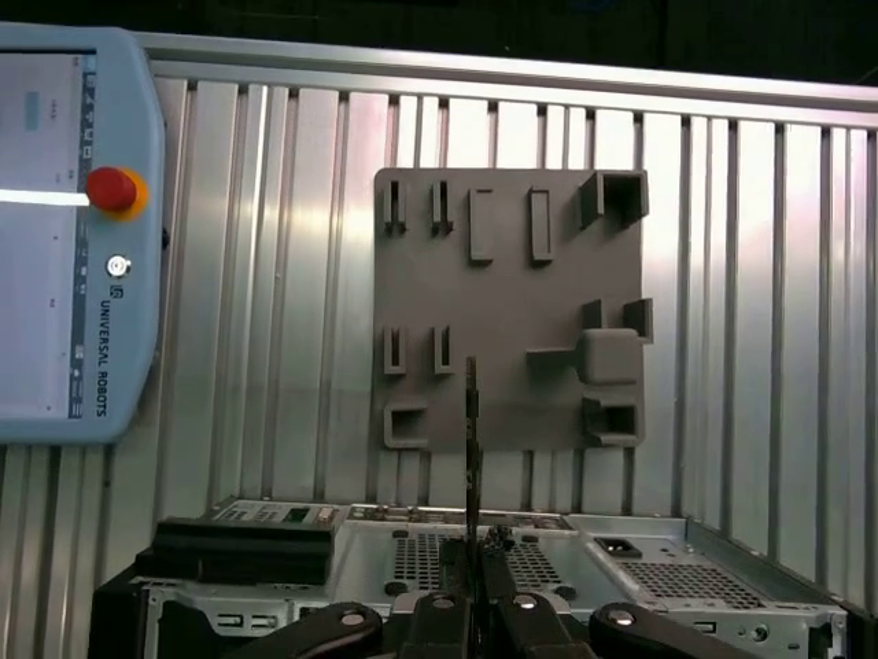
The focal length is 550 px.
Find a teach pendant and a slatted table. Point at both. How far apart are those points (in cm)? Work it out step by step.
Teach pendant: at (69, 234), depth ~ 37.4 cm
Slatted table: at (276, 345), depth ~ 41.2 cm
Gap across the image ~ 15.5 cm
Depth gap = 41.2 - 37.4 = 3.8 cm
Straight-line distance = sqrt(gap across the image**2 + depth gap**2) = sqrt(15.5**2 + 3.8**2) = 16.0 cm
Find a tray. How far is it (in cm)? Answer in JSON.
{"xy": [508, 247], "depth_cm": 41.8}
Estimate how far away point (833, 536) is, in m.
0.424
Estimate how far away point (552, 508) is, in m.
0.418
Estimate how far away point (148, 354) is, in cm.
37.0
